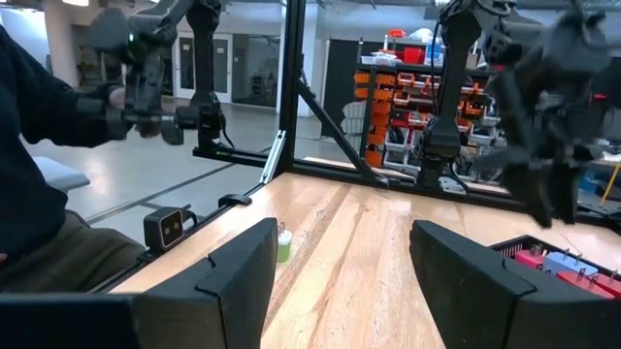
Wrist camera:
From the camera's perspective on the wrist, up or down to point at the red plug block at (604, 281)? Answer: Down
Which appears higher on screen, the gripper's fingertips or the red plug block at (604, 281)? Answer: The gripper's fingertips
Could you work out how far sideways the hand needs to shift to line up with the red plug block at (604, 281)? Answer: 0.316m to the right
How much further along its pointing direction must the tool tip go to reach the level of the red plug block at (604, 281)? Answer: 0.188m
